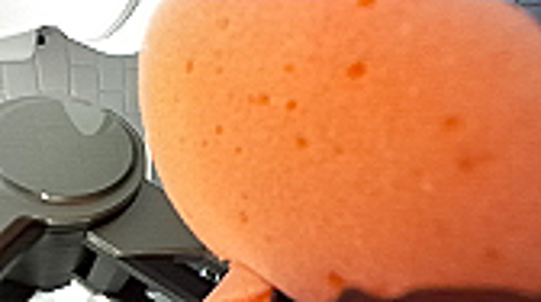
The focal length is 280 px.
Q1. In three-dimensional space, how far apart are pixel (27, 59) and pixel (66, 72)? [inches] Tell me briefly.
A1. The distance from pixel (27, 59) to pixel (66, 72) is 3.5 in.

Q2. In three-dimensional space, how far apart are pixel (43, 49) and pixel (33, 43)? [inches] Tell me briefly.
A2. The distance from pixel (43, 49) to pixel (33, 43) is 4.7 in.

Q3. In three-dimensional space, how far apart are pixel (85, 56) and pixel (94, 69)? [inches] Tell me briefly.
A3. The distance from pixel (85, 56) to pixel (94, 69) is 1.7 in.

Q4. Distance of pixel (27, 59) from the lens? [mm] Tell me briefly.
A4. The estimated depth of pixel (27, 59) from the camera is 734 mm.

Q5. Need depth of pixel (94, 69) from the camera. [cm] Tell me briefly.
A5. Pixel (94, 69) is at a depth of 85.8 cm.

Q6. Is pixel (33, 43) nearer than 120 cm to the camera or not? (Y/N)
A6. Y

